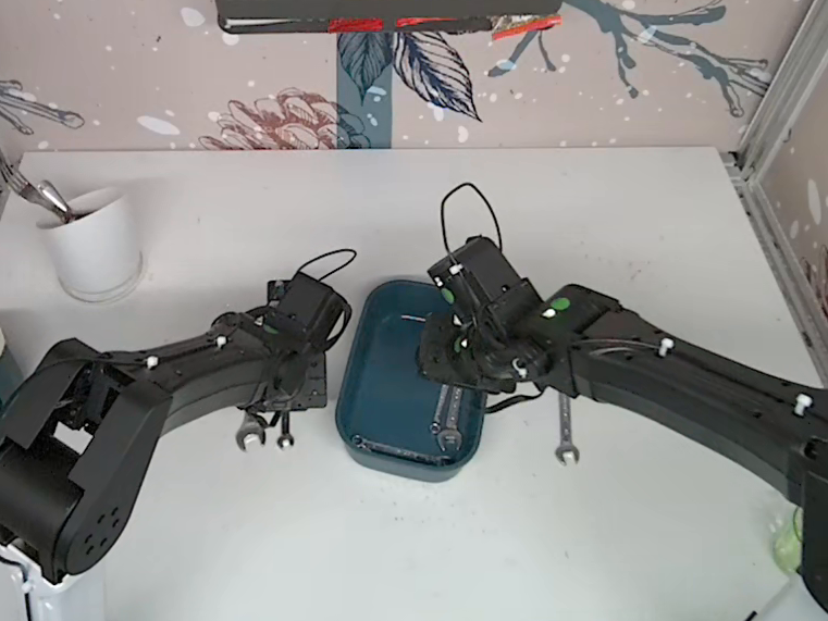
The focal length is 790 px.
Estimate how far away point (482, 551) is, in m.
0.864
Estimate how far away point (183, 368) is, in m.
0.593
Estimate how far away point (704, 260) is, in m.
1.113
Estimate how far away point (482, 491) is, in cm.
90.0
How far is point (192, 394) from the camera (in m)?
0.595
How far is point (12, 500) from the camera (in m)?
0.500
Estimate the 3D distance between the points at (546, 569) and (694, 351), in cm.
40.8
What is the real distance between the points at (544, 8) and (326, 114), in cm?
40.8
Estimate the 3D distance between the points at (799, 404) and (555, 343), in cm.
16.8
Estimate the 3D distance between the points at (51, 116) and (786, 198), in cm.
112.7
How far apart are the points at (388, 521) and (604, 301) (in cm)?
39.8
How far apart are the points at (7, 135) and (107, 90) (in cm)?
19.3
